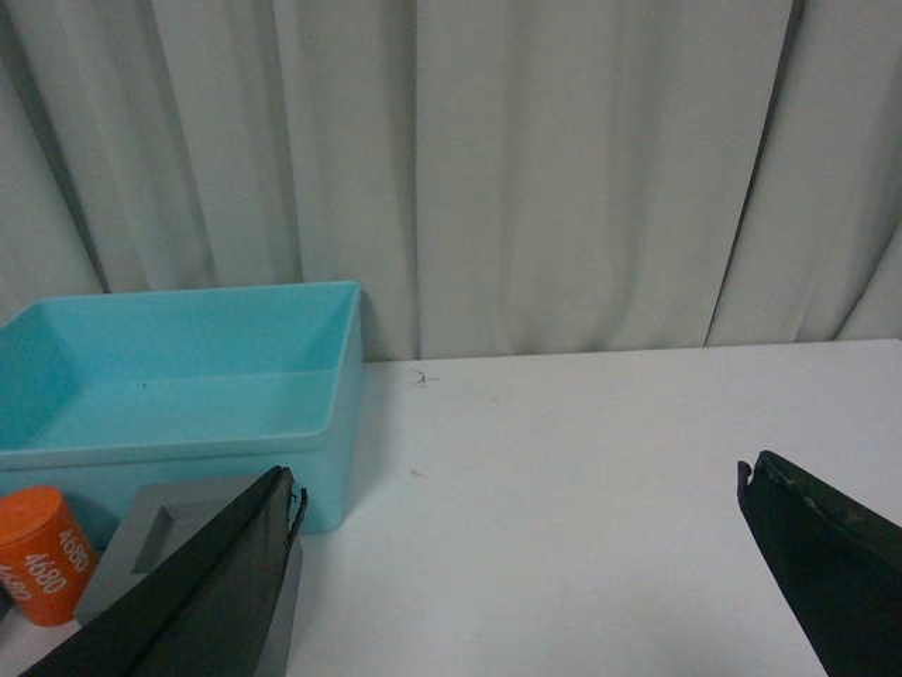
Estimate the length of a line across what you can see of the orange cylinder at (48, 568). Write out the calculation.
Actual size ≈ 9.1 cm
Edge pixels: (48, 487), (48, 626)
Size in pixels = 626 - 487 = 139 px
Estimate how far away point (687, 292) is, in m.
0.58
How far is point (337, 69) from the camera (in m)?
0.45
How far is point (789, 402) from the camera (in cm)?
54.1
